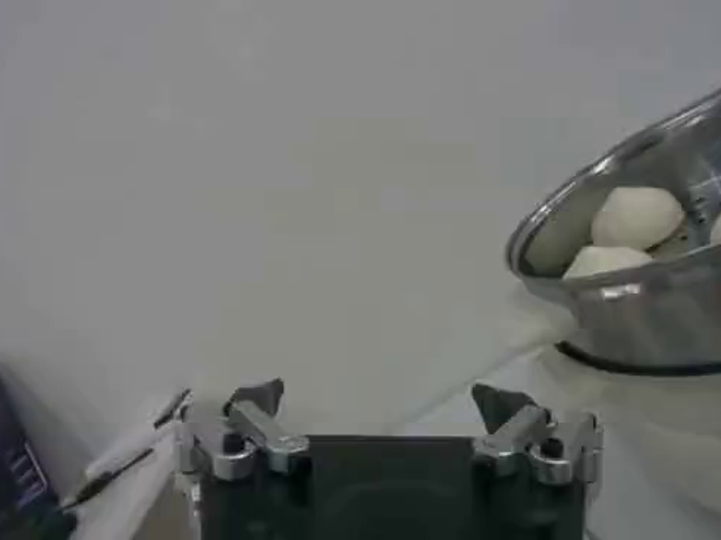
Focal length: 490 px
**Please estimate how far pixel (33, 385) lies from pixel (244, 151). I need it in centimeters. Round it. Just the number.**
28

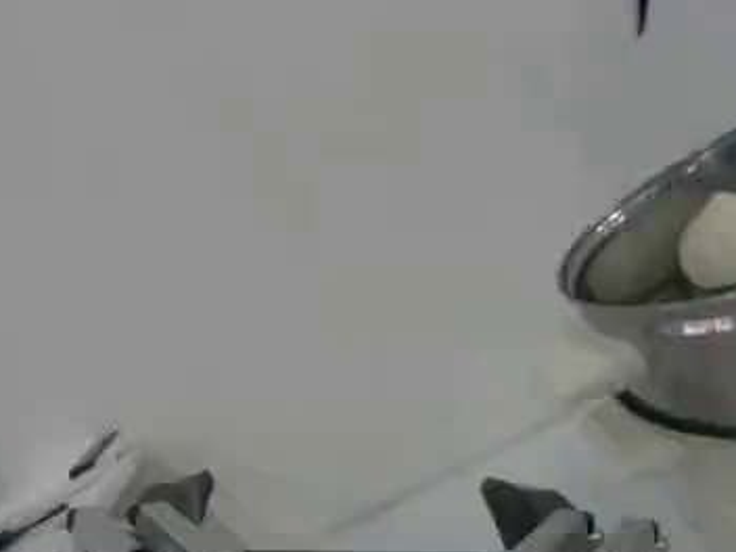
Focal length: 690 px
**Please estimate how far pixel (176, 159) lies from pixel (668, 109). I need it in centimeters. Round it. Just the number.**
32

